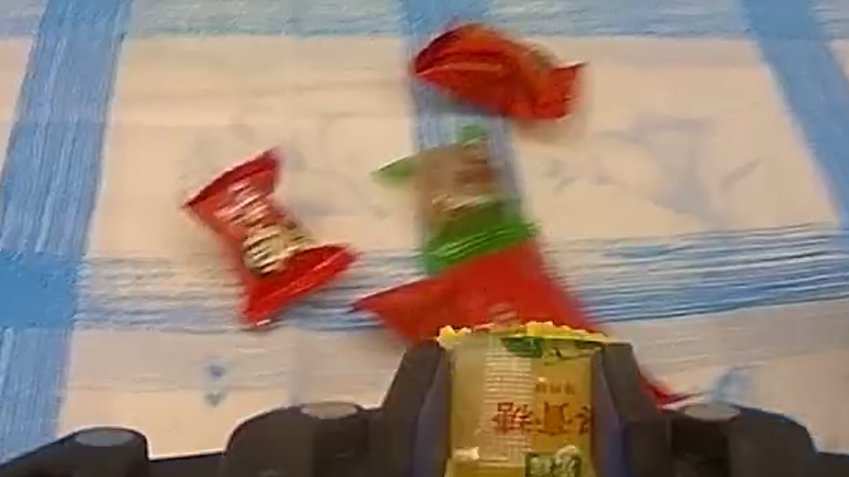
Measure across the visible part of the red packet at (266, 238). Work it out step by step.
True size ~ 3.6 cm
Opposite edges: (223, 174), (304, 294)
Apparent size = sqrt((304 - 223)**2 + (294 - 174)**2) = 145 px
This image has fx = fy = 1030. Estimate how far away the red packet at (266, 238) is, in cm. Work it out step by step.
Depth = focal length * true size / apparent size = 1030 * 3.6 / 145 = 25.6 cm
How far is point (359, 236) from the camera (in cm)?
26.2
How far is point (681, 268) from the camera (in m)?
0.268
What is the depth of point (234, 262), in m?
0.240
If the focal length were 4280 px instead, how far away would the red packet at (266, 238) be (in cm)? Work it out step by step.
Depth = focal length * true size / apparent size = 4280 * 3.6 / 145 = 106.3 cm
